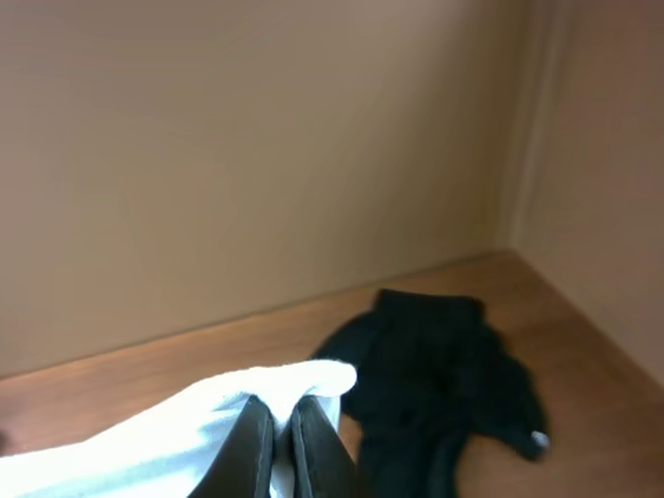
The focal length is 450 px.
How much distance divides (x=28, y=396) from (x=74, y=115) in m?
0.55

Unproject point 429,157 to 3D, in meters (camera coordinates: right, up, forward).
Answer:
(0.170, 0.162, 0.810)

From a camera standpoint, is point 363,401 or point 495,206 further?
point 495,206

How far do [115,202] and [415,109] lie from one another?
0.51 m

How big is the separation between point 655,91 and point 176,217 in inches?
27.84

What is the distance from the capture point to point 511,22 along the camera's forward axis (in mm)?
710

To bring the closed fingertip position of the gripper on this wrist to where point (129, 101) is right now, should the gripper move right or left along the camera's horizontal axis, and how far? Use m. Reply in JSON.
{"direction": "left", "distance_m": 0.279}

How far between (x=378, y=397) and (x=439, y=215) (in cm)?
37.6

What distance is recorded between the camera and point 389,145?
0.77 metres

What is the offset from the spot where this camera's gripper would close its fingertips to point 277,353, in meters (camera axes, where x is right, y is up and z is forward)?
(-0.093, -0.158, 0.728)

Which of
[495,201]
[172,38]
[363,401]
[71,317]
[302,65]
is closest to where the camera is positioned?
[172,38]

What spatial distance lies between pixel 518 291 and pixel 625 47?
17.18 inches

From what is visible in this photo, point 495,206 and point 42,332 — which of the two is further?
point 495,206

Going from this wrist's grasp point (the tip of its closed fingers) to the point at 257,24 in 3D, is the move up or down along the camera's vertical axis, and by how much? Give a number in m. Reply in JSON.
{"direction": "up", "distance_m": 0.342}

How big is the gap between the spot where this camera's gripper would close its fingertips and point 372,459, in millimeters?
606

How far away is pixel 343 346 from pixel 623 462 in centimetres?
41.9

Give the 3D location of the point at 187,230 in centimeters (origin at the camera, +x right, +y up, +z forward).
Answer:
(-25.0, 3.2, 75.7)

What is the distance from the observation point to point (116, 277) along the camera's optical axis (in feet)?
2.53

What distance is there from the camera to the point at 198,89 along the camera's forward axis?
63.0cm

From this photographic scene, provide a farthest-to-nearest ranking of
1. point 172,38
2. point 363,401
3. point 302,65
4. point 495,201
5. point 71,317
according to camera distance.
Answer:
point 495,201
point 71,317
point 363,401
point 302,65
point 172,38

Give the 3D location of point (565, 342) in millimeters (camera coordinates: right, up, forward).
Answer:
(387, -156, 785)

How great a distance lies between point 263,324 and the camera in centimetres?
88.9

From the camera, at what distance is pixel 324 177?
2.540 ft

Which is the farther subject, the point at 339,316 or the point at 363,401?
the point at 339,316

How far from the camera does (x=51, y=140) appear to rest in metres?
0.61

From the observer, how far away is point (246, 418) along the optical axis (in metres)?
0.08

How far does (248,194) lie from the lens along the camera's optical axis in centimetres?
75.1
